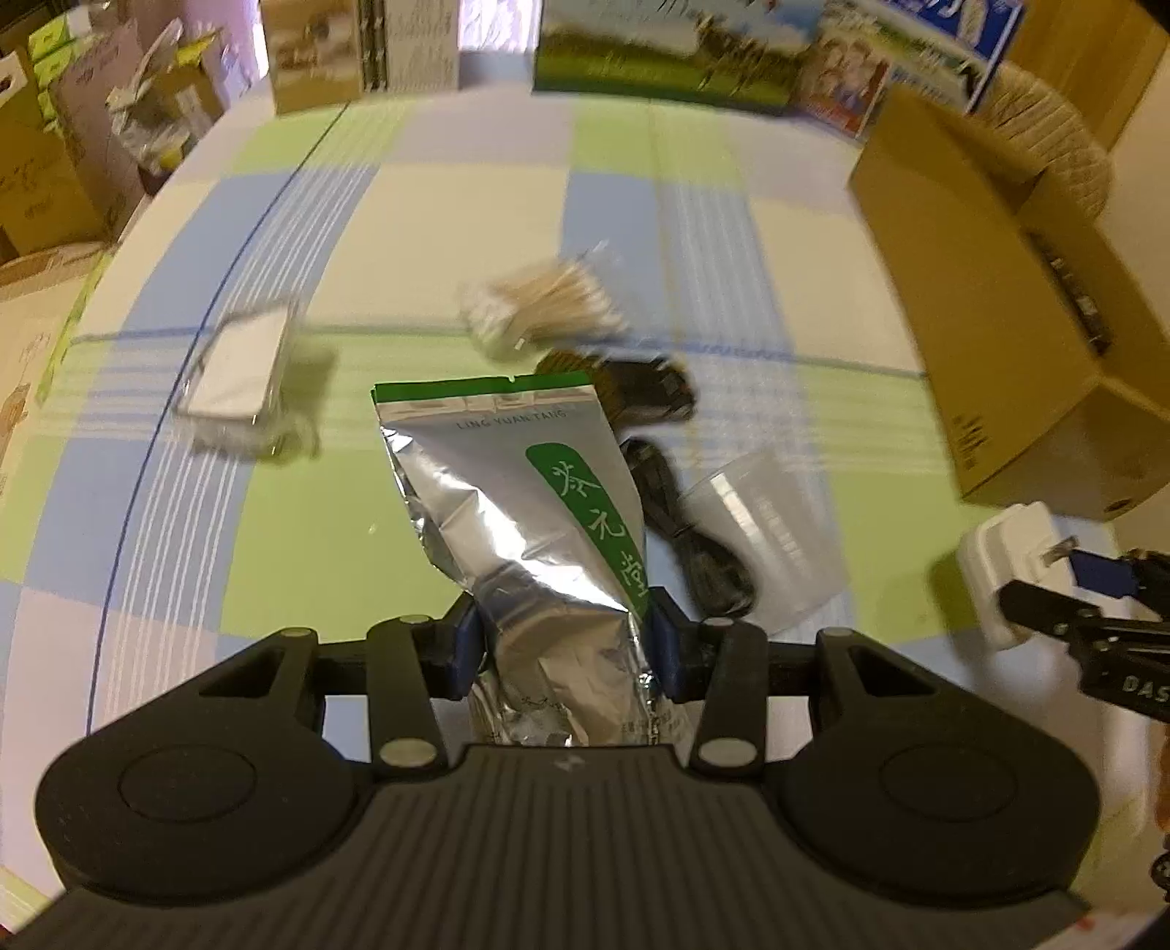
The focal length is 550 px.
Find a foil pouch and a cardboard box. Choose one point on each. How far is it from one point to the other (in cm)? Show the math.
Foil pouch: pixel (518, 489), depth ≈ 14.0 cm
Cardboard box: pixel (993, 209), depth ≈ 23.0 cm
Gap in the image plane ≈ 31.8 cm
Depth gap = 23.0 − 14.0 = 9.0 cm
Straight-line distance = √(gap in the image plane² + depth gap²) = √(31.8² + 9.0²) = 33.0 cm
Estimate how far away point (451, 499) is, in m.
0.14
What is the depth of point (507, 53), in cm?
48.9
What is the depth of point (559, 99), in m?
0.44
